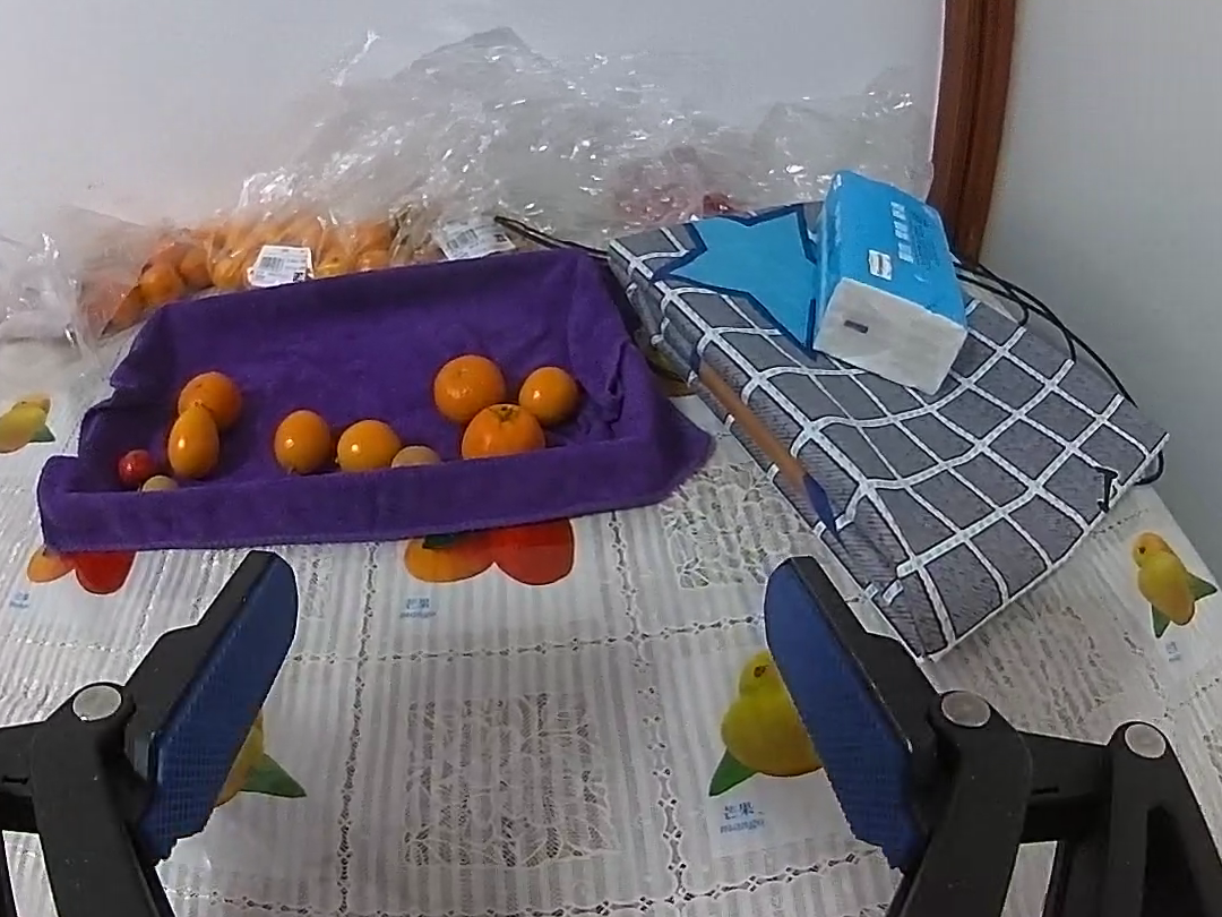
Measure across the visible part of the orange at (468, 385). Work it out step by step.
Physical size ≈ 4.1 cm
Opposite edges: (435, 405), (498, 368)
Size in the image = √((498 − 435)² + (405 − 368)²) = 73 px
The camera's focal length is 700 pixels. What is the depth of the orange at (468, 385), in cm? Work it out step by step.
Depth = focal length × physical size ÷ size in the image = 700 × 4.1 ÷ 73 = 39.3 cm
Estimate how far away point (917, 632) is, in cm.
25.1
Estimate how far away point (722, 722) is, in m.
0.25
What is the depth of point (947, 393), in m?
0.38
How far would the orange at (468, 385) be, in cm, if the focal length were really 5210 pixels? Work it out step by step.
Depth = focal length × physical size ÷ size in the image = 5210 × 4.1 ÷ 73 = 292.6 cm
